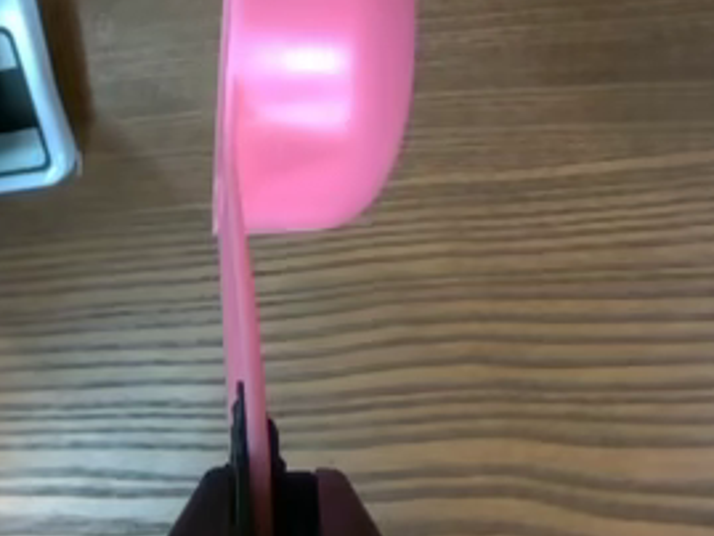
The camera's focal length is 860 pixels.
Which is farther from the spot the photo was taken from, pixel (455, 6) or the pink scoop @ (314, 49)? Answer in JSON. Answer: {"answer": "pixel (455, 6)"}
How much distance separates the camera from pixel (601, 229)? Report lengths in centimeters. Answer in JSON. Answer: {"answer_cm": 30.2}
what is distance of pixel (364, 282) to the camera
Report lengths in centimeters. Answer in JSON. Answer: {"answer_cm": 32.4}
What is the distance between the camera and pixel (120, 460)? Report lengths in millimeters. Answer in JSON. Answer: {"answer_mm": 370}
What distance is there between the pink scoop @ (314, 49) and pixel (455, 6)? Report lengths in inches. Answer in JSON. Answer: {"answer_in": 6.5}
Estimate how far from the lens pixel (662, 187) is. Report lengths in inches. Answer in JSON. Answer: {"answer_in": 11.6}
